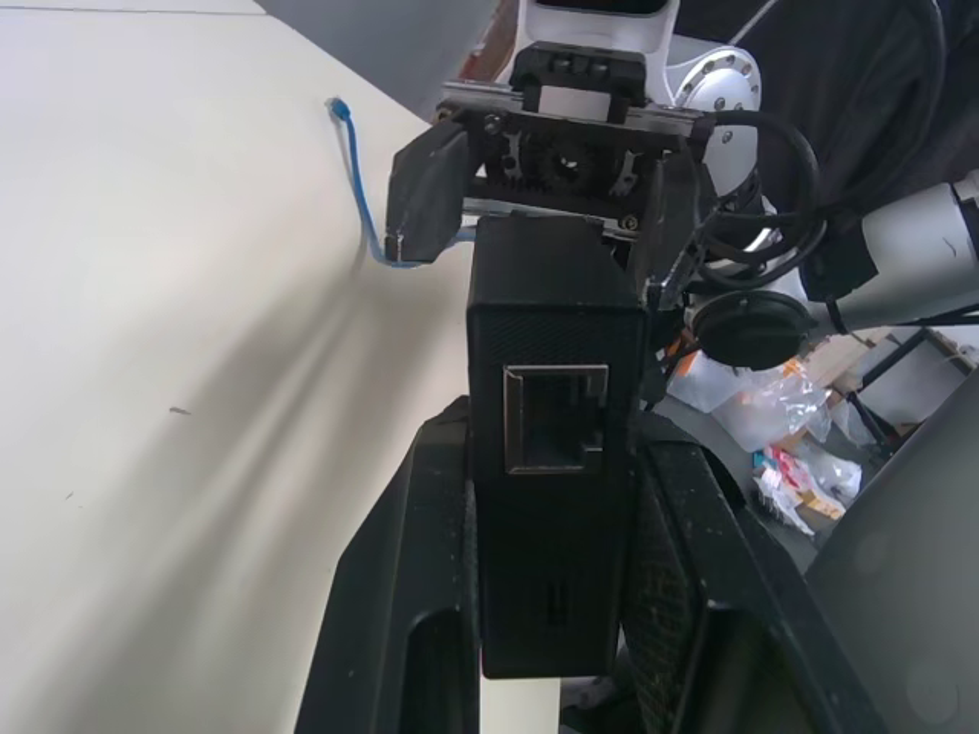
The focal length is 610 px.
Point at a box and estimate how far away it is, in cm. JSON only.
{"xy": [552, 457], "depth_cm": 7.3}
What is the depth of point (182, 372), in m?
0.218
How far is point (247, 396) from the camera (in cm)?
23.4
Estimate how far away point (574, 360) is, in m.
0.072
